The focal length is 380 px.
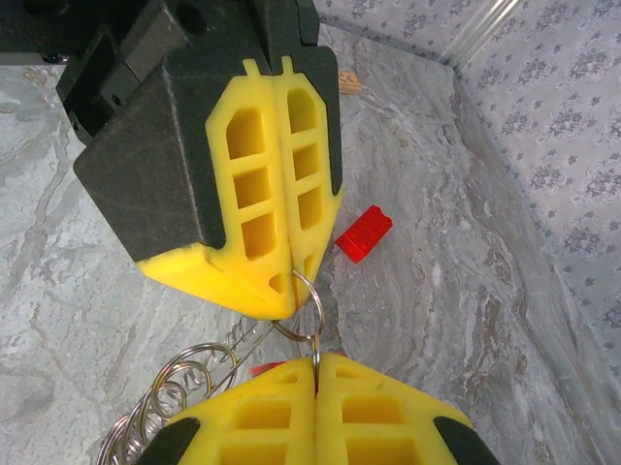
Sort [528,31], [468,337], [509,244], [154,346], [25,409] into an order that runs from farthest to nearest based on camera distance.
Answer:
[528,31], [509,244], [468,337], [154,346], [25,409]

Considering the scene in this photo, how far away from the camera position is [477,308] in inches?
17.18

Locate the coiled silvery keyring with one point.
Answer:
(179, 388)

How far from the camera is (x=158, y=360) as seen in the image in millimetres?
264

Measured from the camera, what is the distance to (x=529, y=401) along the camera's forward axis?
401mm

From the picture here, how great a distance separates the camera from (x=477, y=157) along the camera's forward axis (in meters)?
0.61

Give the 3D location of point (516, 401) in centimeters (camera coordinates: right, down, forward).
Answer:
(21.5, 17.7, 39.3)

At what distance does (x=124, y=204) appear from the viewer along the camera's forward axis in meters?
0.09

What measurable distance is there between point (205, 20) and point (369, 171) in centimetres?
40.9

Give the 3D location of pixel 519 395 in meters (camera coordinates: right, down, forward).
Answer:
(0.221, 0.173, 0.399)

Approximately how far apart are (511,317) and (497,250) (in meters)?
0.10

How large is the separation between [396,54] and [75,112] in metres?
0.66

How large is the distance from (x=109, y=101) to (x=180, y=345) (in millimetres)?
223

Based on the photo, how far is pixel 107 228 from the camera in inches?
11.52

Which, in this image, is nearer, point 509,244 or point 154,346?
point 154,346

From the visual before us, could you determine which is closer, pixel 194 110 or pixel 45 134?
pixel 194 110

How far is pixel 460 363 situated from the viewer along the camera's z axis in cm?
38.4

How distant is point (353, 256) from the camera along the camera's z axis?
1.249 ft
